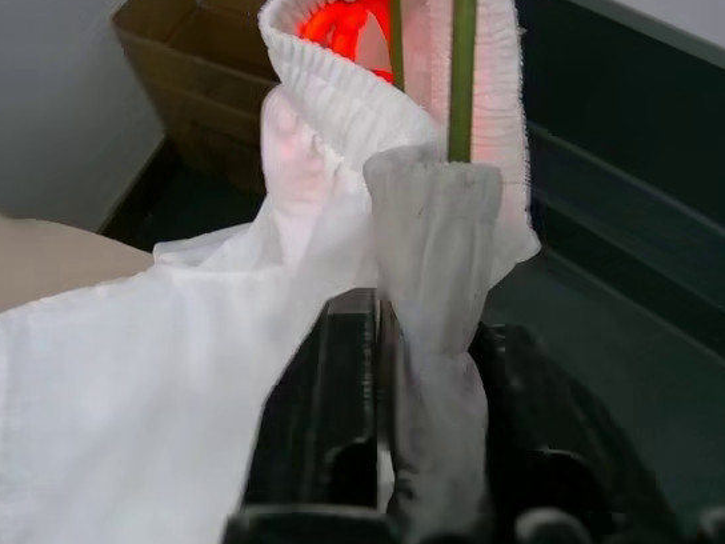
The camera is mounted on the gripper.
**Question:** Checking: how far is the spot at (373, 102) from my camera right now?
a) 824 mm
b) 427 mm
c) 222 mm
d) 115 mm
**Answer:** d

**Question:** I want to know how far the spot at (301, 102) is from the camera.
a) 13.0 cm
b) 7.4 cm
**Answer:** a

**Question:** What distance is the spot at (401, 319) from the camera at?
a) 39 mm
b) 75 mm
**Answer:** b

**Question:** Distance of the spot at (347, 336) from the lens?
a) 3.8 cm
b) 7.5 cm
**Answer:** b

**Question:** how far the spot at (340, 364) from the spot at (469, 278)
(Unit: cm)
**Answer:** 2.2 cm

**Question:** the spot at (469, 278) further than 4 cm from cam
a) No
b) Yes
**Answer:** b

